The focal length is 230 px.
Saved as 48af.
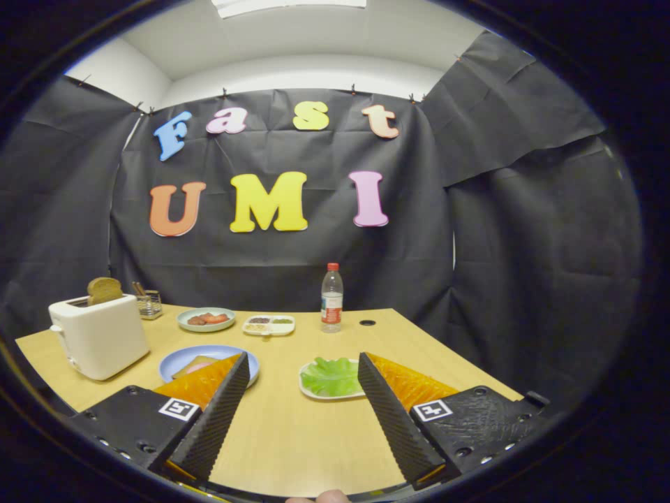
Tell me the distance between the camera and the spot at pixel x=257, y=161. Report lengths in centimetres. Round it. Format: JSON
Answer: {"answer_cm": 97}
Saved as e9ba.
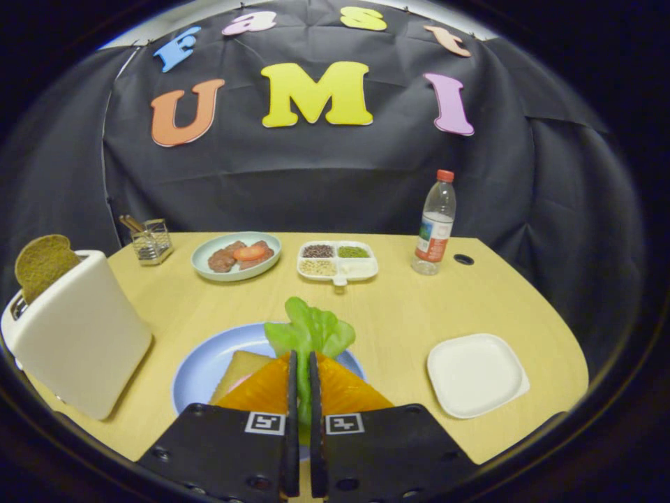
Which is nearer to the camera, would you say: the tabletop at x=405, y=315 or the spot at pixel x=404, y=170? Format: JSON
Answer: {"answer": "tabletop at x=405, y=315"}
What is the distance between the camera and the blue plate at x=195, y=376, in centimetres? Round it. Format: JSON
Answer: {"answer_cm": 17}
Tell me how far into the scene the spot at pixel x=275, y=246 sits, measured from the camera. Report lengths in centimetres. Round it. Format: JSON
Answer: {"answer_cm": 51}
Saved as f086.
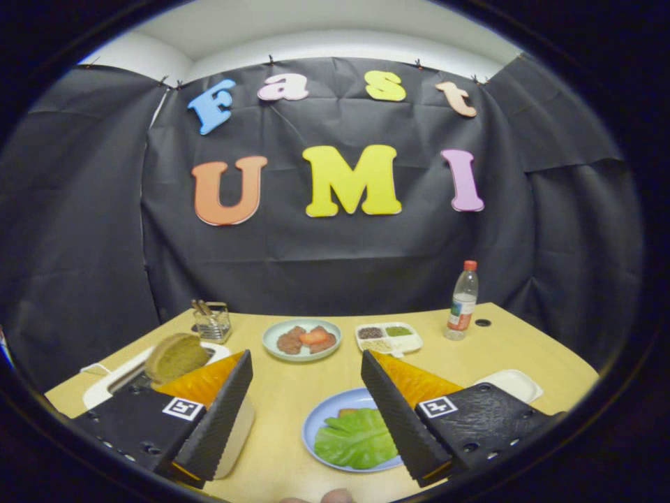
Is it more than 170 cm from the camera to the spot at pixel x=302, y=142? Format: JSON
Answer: {"answer": false}
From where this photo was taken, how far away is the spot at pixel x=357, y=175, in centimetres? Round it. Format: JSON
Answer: {"answer_cm": 81}
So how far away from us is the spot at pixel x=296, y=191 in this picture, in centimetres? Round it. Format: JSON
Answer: {"answer_cm": 81}
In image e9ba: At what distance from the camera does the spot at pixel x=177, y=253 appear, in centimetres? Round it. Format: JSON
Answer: {"answer_cm": 51}
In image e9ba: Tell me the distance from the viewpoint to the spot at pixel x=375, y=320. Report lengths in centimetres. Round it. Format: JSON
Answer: {"answer_cm": 32}
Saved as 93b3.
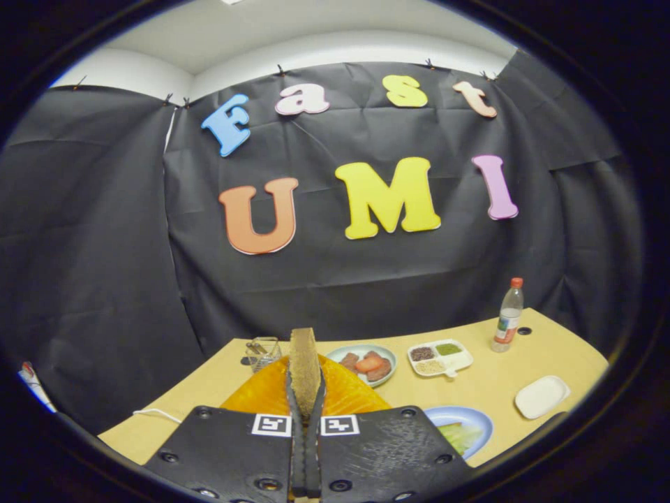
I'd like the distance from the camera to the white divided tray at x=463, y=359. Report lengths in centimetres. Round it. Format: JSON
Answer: {"answer_cm": 45}
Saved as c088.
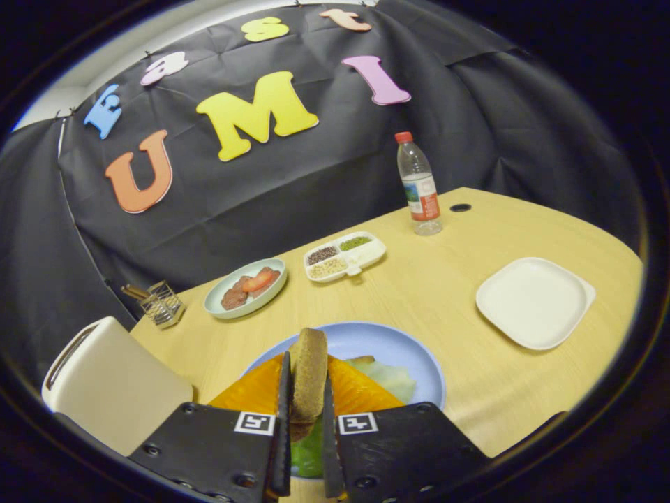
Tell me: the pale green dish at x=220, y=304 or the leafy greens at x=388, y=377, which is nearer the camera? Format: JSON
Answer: {"answer": "leafy greens"}
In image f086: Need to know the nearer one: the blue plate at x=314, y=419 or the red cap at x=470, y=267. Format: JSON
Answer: {"answer": "blue plate"}
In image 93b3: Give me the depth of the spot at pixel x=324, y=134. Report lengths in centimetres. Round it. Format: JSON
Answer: {"answer_cm": 78}
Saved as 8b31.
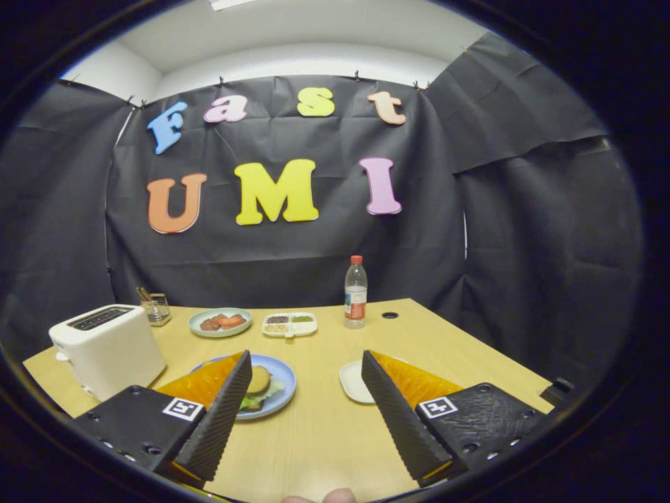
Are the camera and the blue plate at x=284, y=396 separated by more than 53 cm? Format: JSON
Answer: {"answer": false}
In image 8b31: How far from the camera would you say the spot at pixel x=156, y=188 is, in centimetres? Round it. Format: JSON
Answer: {"answer_cm": 78}
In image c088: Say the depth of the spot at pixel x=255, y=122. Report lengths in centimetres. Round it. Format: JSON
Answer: {"answer_cm": 60}
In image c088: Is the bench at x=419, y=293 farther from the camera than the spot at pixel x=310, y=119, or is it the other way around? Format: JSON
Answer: {"answer": "spot at pixel x=310, y=119"}
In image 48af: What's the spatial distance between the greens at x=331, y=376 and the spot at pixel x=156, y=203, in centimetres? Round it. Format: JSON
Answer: {"answer_cm": 117}
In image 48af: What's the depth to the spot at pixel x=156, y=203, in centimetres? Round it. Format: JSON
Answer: {"answer_cm": 85}
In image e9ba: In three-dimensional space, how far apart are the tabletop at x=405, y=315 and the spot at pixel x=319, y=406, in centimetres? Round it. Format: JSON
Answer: {"answer_cm": 28}
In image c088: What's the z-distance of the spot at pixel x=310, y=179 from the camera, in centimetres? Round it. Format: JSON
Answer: {"answer_cm": 69}
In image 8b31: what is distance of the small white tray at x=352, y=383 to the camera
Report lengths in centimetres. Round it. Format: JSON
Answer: {"answer_cm": 34}
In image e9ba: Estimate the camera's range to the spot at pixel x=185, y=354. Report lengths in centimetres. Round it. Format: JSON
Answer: {"answer_cm": 21}
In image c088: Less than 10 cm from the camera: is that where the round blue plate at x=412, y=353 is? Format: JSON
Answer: {"answer": false}
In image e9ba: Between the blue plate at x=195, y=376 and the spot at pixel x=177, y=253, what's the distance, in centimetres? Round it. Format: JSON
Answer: {"answer_cm": 47}
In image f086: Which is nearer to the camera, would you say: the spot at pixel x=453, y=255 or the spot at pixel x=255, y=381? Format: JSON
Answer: {"answer": "spot at pixel x=255, y=381"}
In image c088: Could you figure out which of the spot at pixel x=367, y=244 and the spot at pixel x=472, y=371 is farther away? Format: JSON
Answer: {"answer": "spot at pixel x=367, y=244"}
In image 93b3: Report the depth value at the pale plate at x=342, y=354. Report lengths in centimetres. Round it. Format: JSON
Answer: {"answer_cm": 58}
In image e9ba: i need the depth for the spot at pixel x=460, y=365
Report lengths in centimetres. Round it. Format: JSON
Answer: {"answer_cm": 21}
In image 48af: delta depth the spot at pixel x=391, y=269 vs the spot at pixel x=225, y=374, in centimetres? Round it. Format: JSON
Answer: {"answer_cm": 94}
